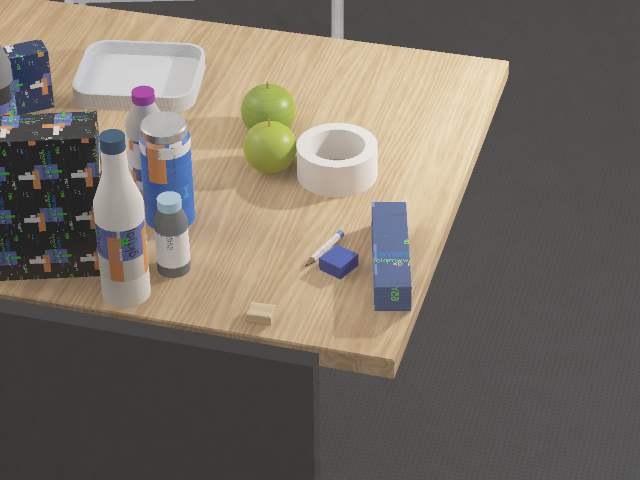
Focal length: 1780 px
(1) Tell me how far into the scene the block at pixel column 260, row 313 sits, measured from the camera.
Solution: 2.15 meters
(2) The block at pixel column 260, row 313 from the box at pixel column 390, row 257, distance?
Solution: 0.18 meters
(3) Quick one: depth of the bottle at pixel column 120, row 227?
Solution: 2.11 meters
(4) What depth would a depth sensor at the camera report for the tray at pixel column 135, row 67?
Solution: 2.64 meters
